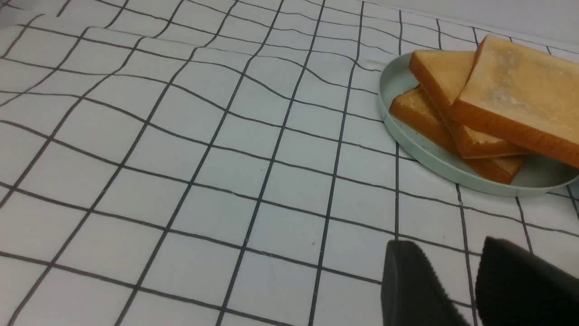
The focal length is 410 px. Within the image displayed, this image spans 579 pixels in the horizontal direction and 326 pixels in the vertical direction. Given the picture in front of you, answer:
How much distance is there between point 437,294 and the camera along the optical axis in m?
0.090

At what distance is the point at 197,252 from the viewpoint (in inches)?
9.27

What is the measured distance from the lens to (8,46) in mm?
338

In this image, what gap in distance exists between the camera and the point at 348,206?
27.8cm

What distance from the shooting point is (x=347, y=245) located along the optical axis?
0.256m

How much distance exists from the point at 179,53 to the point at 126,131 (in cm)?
10.6

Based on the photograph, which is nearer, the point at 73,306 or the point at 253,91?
the point at 73,306

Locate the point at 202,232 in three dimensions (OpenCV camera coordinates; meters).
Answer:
(-0.054, 0.038, 0.246)

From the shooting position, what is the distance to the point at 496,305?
0.106 metres

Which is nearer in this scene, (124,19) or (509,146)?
(509,146)

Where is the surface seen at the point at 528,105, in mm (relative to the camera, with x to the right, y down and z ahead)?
(170, -45, 296)

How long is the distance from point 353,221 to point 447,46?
0.295 m

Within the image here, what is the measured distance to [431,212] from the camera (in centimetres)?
28.8

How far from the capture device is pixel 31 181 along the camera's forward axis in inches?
9.88

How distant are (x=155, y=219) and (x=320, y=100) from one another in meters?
0.179

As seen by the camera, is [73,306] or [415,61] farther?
[415,61]

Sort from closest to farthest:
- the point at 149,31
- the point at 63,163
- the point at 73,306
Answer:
the point at 73,306 → the point at 63,163 → the point at 149,31

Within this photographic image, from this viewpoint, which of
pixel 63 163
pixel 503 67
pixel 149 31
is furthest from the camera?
pixel 149 31

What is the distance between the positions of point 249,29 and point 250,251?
26.5 cm

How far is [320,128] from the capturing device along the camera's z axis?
33.2 centimetres

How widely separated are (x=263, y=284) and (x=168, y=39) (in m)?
0.267

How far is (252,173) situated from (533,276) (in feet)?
0.684

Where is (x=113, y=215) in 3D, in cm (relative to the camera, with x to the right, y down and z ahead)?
(-10.6, 2.8, 24.4)
